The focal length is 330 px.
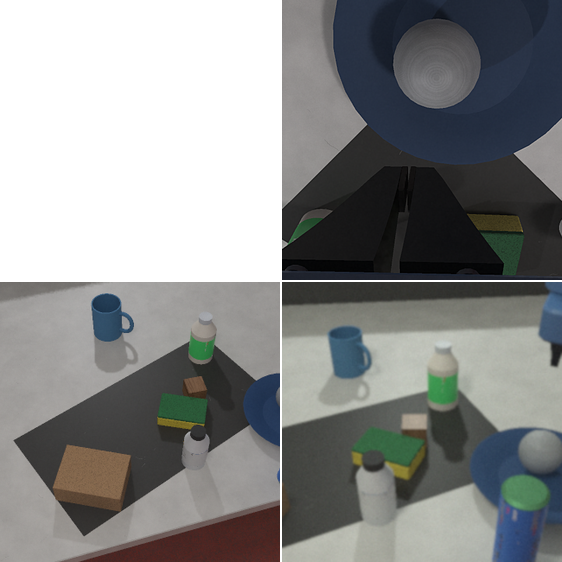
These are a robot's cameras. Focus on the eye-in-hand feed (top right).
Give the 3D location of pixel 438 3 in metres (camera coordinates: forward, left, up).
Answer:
(0.269, -0.013, 0.112)

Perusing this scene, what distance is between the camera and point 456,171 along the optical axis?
1.150ft

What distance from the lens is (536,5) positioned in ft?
0.86

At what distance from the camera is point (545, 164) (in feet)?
1.12

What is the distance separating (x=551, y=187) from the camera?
355 millimetres

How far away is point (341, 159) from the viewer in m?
0.35

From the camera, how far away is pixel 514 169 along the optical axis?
1.134ft

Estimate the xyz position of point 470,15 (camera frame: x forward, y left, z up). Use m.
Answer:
(0.272, -0.041, 0.104)

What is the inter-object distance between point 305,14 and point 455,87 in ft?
0.49

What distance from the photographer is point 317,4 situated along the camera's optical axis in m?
0.28

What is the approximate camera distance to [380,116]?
305 mm

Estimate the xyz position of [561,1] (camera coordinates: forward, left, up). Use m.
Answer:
(0.254, -0.110, 0.109)

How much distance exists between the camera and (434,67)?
0.23 metres
